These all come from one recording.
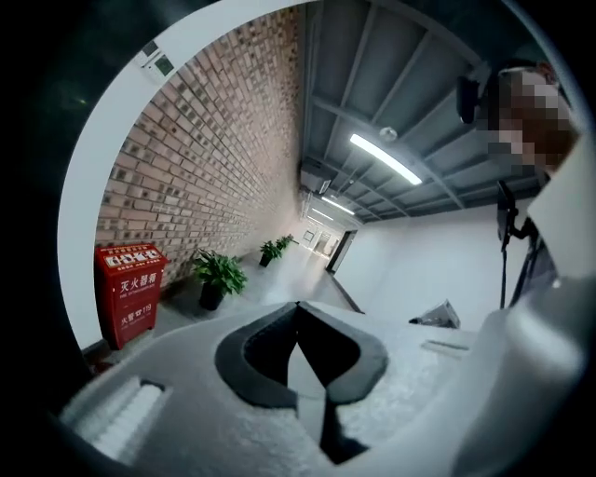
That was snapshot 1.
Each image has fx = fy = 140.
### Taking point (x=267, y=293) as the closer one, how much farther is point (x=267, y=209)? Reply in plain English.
Looks like 0.70m.

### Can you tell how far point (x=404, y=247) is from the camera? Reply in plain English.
2.79m from the camera.

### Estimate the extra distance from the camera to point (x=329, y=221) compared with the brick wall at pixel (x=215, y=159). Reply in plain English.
About 4.09m.

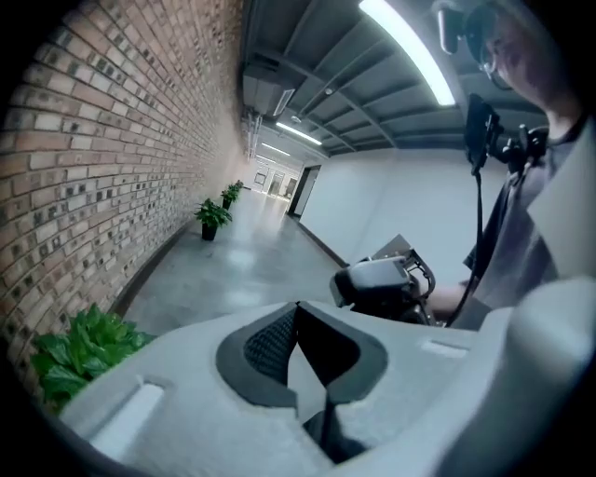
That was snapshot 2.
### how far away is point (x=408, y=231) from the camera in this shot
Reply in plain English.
1.88m.

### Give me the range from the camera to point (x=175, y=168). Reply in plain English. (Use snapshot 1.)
I'd estimate 0.62m.

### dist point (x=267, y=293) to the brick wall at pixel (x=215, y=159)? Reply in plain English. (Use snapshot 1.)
Somewhere around 1.97m.

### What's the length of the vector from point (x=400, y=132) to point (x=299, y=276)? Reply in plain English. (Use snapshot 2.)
My estimate is 3.16m.

